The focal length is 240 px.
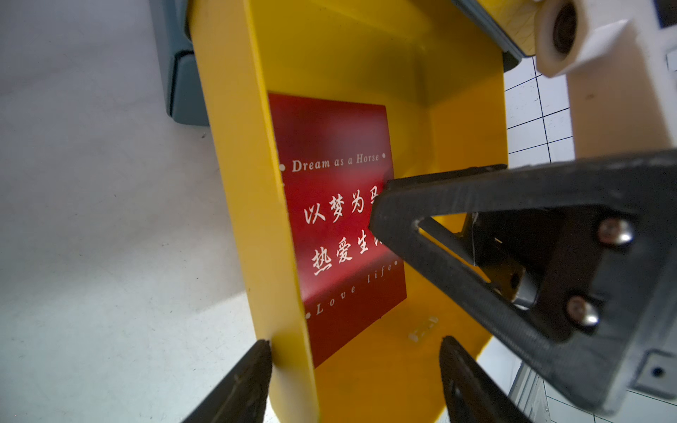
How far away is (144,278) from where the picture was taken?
0.136 metres

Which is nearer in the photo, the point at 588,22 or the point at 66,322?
the point at 588,22

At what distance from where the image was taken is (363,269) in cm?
15.4

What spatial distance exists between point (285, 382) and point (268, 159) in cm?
8.1

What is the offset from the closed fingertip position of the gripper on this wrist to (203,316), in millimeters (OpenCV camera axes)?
(-94, 13, 57)

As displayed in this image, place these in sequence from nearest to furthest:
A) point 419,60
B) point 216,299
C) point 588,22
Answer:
point 588,22 → point 216,299 → point 419,60

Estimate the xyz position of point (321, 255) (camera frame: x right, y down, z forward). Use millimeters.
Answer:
(-15, 23, 133)

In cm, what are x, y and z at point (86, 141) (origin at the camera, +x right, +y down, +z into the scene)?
(-14.0, -3.5, 12.6)

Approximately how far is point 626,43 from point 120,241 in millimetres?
246

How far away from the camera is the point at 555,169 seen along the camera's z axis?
0.062 m

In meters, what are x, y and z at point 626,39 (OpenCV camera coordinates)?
(0.103, -0.060, 0.088)

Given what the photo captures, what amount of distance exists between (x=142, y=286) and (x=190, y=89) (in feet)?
0.348

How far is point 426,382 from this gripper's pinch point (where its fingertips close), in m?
0.056

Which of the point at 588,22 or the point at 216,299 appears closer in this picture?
the point at 588,22

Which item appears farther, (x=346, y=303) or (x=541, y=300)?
(x=346, y=303)

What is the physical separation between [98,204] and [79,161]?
0.022 meters

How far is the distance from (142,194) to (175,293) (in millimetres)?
58

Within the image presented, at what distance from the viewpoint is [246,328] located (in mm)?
168

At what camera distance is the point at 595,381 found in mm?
61

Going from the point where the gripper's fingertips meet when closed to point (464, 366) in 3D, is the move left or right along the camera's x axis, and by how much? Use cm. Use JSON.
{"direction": "right", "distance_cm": 3.7}

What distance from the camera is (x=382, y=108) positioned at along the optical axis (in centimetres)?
16.5

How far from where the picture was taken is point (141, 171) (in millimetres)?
140

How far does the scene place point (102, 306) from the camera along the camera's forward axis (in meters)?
0.124

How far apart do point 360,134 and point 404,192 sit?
0.272ft

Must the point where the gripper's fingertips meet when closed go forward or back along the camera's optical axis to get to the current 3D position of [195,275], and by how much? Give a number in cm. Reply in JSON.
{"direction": "forward", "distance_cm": 5.7}

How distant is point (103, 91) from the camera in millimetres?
132

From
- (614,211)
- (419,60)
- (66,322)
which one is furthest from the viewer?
(419,60)
